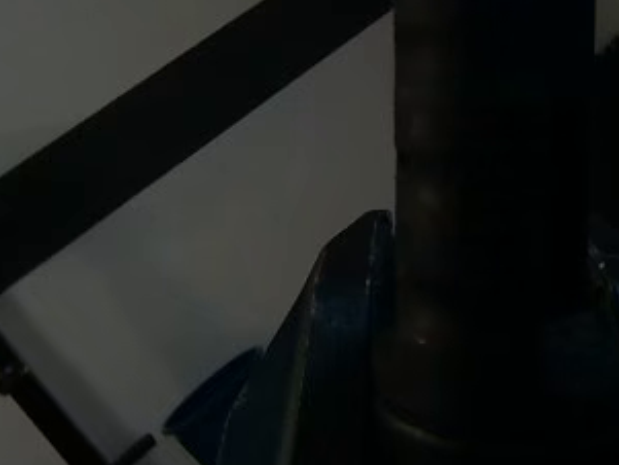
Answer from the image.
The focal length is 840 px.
depth of the surface at 422,252
I need it in inches.
Seen from the camera, the surface at 422,252 lies at a depth of 2.9 inches.
depth of the surface at 414,145
I need it in inches.
Seen from the camera, the surface at 414,145 lies at a depth of 2.8 inches.
depth of the surface at 437,73
I need it in inches.
Seen from the camera, the surface at 437,73 lies at a depth of 2.6 inches.
depth of the surface at 379,410
I need it in inches.
Seen from the camera, the surface at 379,410 lies at a depth of 3.0 inches.
depth of the surface at 437,114
I need it in inches.
Seen from the camera, the surface at 437,114 lies at a depth of 2.7 inches.
depth of the surface at 346,367
I need it in inches.
Seen from the camera, the surface at 346,367 lies at a depth of 3.0 inches.
